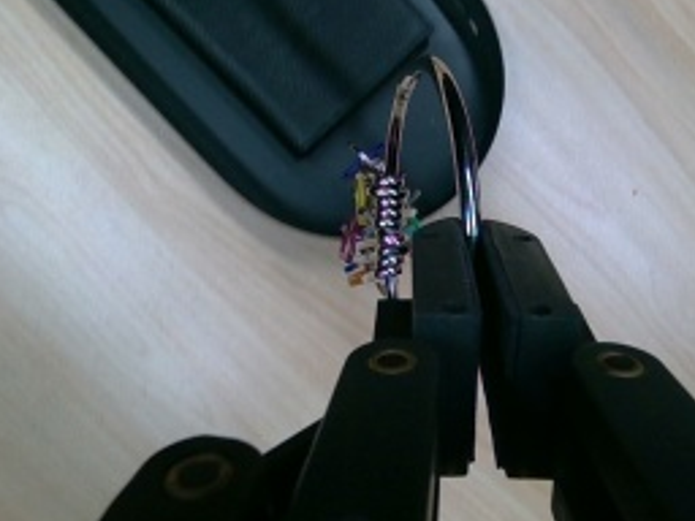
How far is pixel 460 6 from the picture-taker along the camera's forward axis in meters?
0.300

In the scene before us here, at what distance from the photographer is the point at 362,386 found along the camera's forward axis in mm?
69

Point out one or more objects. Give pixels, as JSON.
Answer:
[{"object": "beads", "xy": [376, 223]}, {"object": "hoop", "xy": [465, 139]}]

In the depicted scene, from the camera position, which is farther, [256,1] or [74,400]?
[74,400]

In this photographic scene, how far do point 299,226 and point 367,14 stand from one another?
116 millimetres

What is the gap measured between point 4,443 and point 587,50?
0.370 m

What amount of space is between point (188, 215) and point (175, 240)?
1.4 centimetres

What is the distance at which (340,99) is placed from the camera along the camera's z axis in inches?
11.94

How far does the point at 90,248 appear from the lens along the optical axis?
1.046ft

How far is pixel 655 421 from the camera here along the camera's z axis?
5.8 cm

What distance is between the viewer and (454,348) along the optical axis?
80 millimetres

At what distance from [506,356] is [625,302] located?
27.4 centimetres

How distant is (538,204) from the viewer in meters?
0.315

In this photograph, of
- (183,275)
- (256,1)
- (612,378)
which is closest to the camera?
(612,378)

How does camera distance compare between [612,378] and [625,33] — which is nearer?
[612,378]

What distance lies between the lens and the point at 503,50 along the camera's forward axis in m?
0.309

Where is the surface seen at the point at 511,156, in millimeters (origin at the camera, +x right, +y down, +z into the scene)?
(90, -57, 313)

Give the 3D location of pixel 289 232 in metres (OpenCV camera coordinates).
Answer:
(-0.030, -0.015, 0.317)
